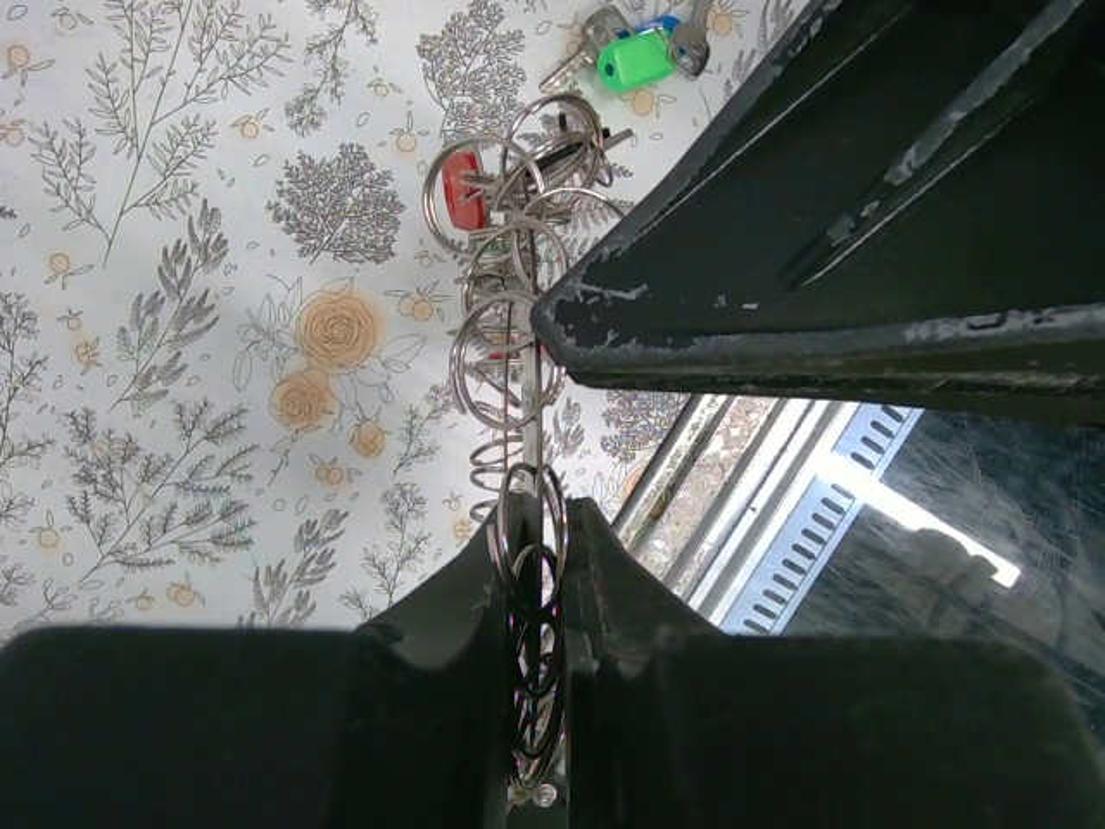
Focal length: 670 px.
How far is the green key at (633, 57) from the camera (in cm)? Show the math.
Actual size ≈ 2.2 cm
Endpoints: (628, 38), (642, 84)
Size in pixels = sqrt((642 - 628)^2 + (84 - 38)^2) = 48 px
Distance = focal length * actual size / size in pixels = 670 * 2.2 / 48 = 30.7 cm
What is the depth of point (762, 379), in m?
0.092
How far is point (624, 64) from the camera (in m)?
0.323
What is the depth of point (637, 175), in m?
0.349
